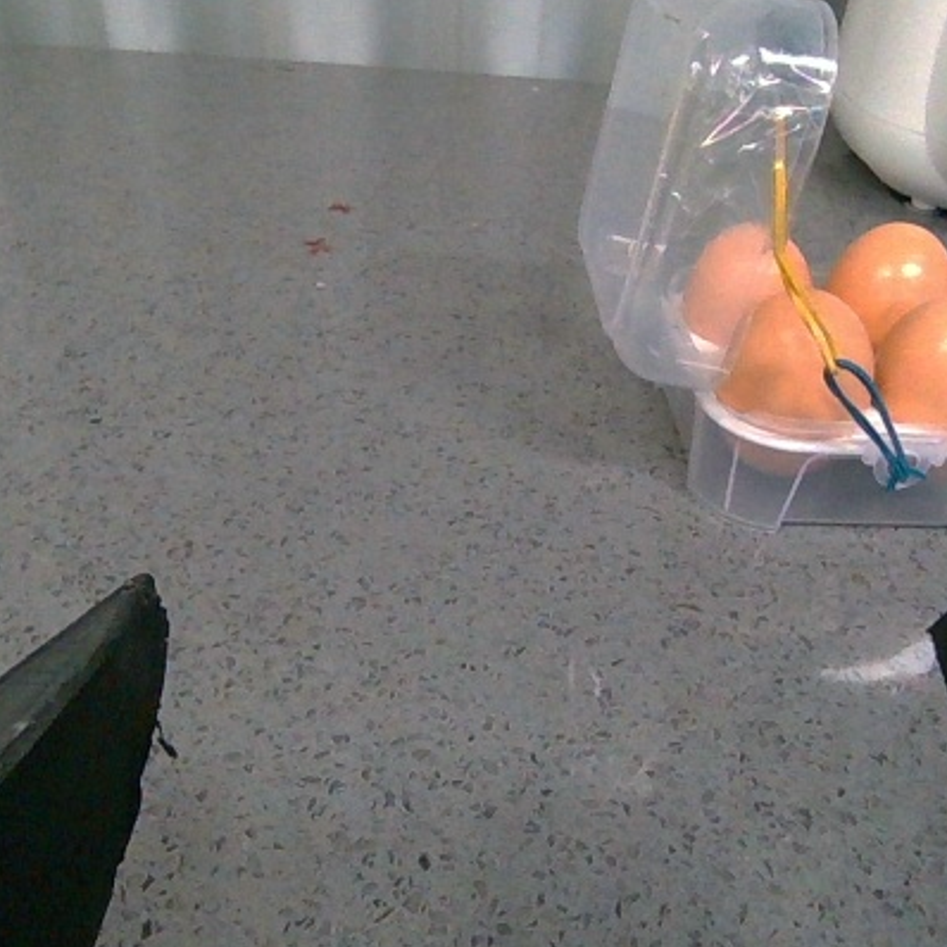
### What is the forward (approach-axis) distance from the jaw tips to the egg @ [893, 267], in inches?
7.9

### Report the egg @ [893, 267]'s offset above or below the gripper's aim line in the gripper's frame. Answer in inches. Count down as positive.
1.5

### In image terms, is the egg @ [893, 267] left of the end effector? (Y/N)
N

